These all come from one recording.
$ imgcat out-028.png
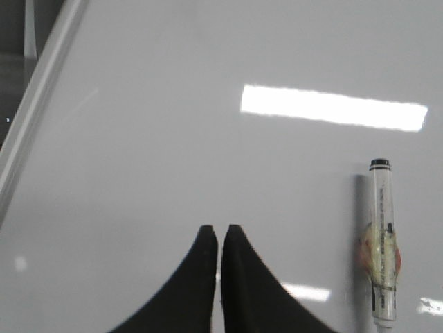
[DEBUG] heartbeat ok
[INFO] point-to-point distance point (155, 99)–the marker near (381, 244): 21.4 cm
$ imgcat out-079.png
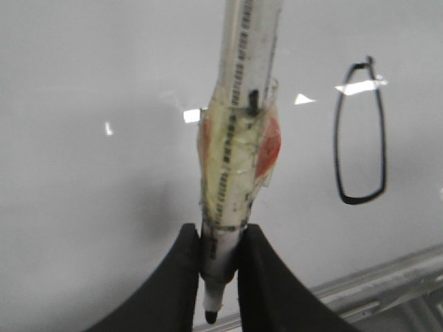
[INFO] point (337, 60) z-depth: 20.5 cm
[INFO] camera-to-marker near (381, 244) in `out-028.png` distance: 25.9 cm
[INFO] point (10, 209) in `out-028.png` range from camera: 26.2 cm
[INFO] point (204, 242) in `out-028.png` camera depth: 9.8 cm
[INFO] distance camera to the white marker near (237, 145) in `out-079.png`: 9.8 cm
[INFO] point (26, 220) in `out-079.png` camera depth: 15.7 cm
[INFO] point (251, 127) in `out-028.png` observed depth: 29.4 cm
